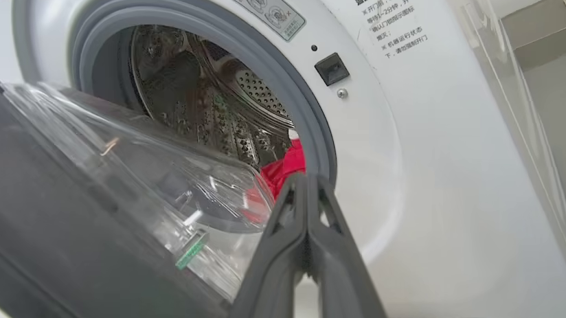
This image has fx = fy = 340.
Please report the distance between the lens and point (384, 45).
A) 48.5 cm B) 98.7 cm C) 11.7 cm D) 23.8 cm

D

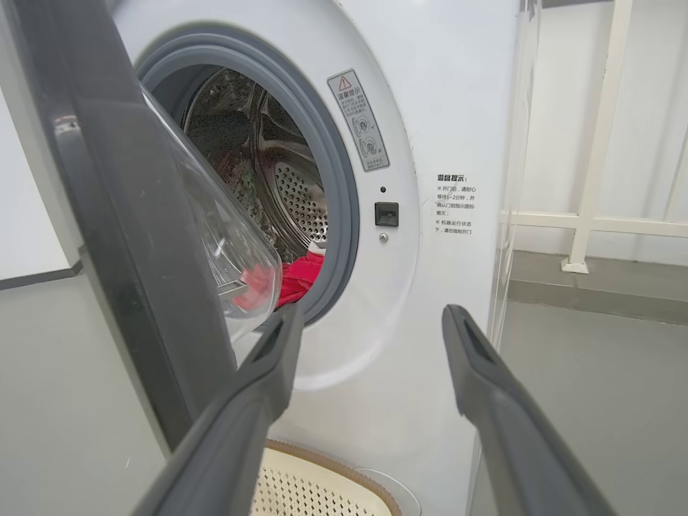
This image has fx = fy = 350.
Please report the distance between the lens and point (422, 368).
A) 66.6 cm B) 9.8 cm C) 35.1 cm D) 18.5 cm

C

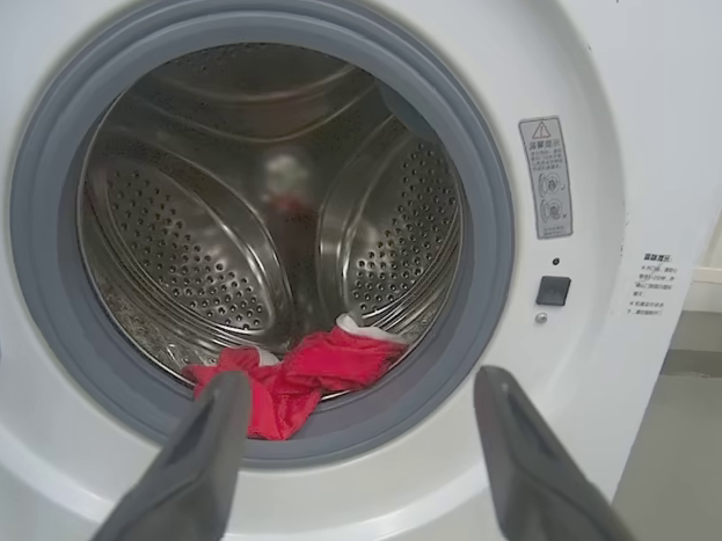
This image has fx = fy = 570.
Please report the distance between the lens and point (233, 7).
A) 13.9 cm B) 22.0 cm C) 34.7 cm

C

